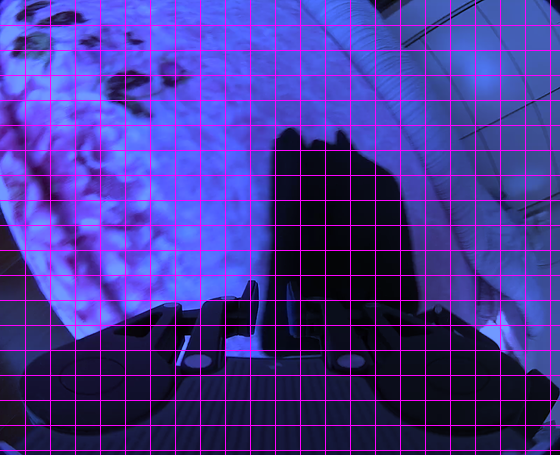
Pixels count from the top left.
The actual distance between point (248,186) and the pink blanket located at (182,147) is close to 0.075 metres.
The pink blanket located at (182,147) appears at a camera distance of 0.219 metres.
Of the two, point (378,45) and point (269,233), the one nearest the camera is point (269,233).
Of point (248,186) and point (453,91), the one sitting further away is point (453,91).
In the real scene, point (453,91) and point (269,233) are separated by 2.046 metres, point to point.
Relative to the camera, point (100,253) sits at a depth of 0.151 metres.
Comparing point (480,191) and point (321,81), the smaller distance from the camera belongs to point (321,81).
